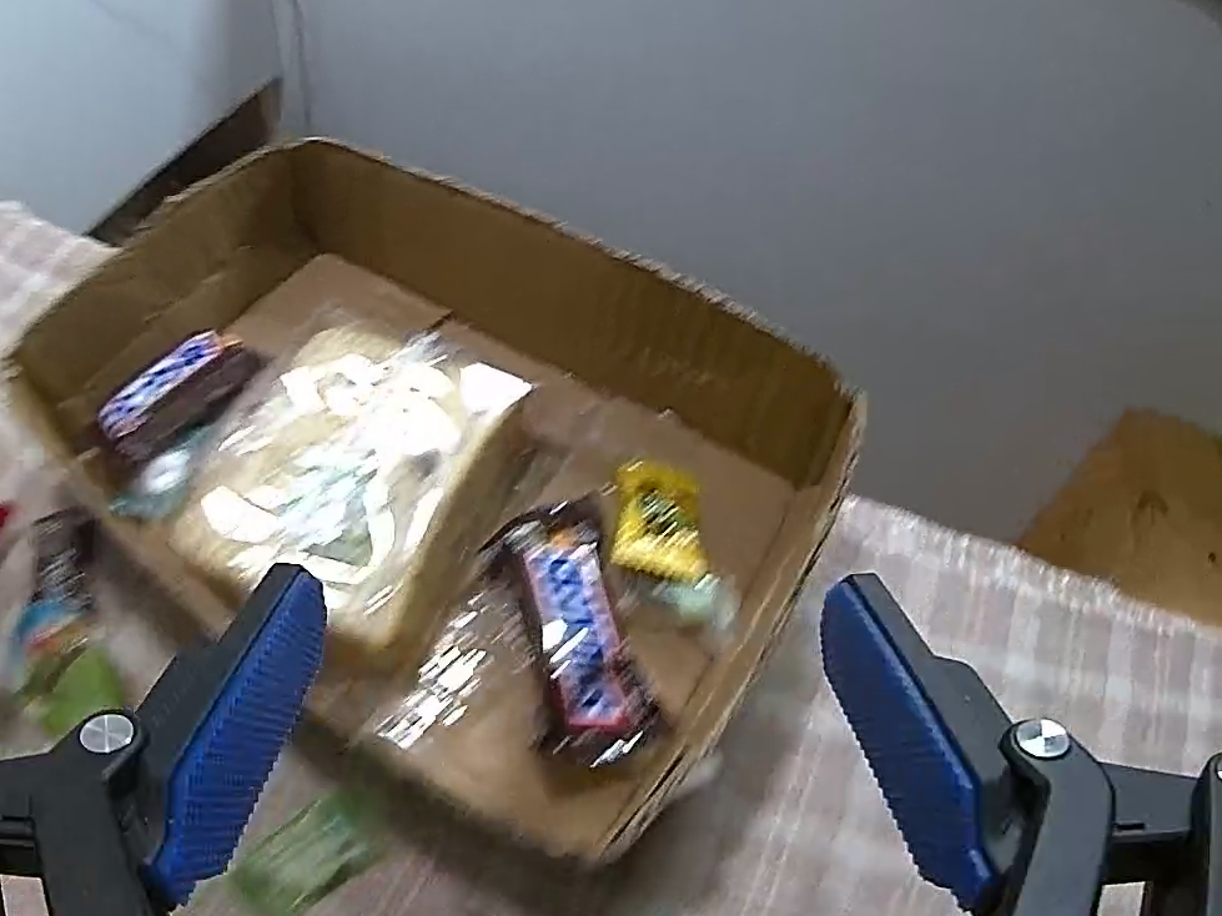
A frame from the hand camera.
For a 2 inches opening, is the yellow candy packet at column 657, row 535 narrow enough?

Yes.

How far off is the yellow candy packet at column 657, row 535 from whoever took this picture?

9.4 inches.

As seen in the photo, which lies farther from the camera: the box at column 635, row 361 or the green packet at column 330, row 840?

The box.

